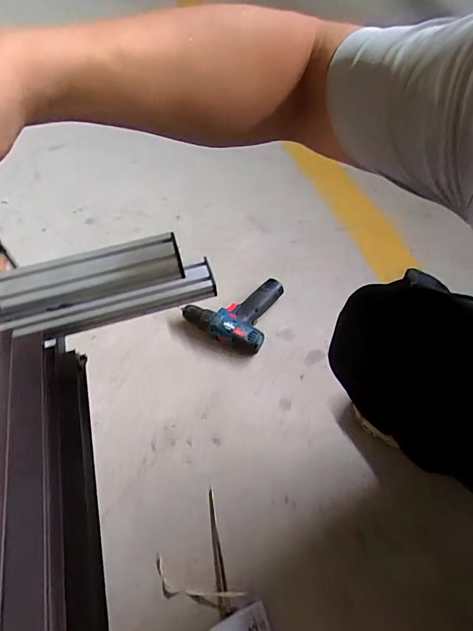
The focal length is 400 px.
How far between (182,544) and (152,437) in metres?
0.187

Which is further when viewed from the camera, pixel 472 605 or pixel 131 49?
pixel 472 605

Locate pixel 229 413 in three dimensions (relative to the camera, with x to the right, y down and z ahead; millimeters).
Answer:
(-13, 188, 778)

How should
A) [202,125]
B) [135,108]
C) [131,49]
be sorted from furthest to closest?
[202,125] → [135,108] → [131,49]

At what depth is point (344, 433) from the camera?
737 mm

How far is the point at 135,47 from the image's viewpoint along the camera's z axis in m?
0.262

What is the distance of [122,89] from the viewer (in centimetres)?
27.6

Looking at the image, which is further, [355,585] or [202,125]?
[355,585]

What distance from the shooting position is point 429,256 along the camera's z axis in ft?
2.907

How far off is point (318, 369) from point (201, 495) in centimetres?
32.6

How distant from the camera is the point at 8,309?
1.305 ft

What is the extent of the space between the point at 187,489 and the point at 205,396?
0.172m

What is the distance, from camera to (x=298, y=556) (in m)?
0.668

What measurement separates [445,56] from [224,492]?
0.670 metres

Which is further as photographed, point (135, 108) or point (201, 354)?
point (201, 354)

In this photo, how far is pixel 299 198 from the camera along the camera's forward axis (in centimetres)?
105.8

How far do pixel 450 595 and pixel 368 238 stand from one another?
2.263 feet

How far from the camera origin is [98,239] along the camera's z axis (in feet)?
3.529

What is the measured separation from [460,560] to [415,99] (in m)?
0.700

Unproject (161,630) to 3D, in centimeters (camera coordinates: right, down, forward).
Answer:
(-11.7, 49.2, 62.9)

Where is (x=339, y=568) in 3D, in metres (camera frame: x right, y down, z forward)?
(0.170, 0.419, 0.666)

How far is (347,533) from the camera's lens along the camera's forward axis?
680 mm

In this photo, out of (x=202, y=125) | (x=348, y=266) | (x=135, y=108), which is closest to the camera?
(x=135, y=108)
